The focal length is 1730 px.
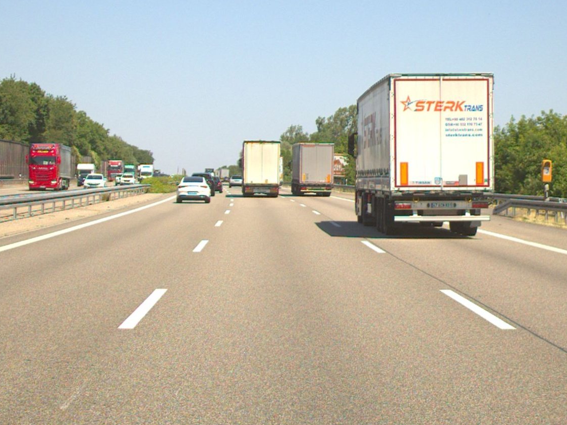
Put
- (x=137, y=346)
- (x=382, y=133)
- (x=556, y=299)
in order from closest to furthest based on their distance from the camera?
(x=137, y=346) < (x=556, y=299) < (x=382, y=133)

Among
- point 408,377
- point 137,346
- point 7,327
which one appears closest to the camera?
point 408,377

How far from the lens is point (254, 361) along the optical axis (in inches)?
551

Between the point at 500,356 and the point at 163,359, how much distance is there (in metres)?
2.82

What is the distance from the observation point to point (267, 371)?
13240 mm

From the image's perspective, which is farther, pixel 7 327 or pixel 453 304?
pixel 453 304

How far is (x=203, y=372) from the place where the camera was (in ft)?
43.2

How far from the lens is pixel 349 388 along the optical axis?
40.3 ft

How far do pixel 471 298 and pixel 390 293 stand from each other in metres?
1.19

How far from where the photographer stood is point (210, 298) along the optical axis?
810 inches

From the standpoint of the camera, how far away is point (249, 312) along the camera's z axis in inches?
743

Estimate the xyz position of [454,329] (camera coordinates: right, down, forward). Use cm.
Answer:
(169, 115, 1709)

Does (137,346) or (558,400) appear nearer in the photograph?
(558,400)

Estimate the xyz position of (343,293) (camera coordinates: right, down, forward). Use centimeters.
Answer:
(75, 102, 2189)

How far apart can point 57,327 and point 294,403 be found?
6034 millimetres

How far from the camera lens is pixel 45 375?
1291 cm

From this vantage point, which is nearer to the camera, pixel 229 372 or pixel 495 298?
pixel 229 372

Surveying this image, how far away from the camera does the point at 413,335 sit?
16441mm

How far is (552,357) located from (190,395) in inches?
151

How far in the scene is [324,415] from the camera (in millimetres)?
10850

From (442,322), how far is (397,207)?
29.5 metres

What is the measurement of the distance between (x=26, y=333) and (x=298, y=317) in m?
3.14

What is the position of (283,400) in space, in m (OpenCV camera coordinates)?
(0.00, 1.25, 11.57)
